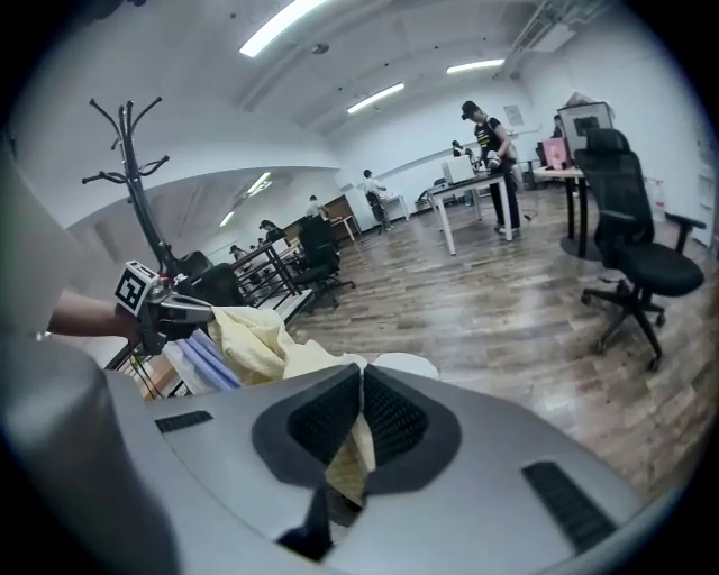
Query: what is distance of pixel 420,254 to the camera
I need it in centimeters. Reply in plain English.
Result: Somewhere near 223 cm.
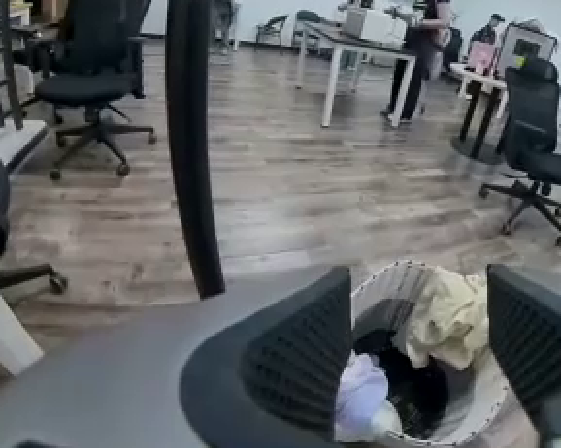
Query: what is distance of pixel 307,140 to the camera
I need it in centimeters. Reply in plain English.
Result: Somewhere near 214 cm.
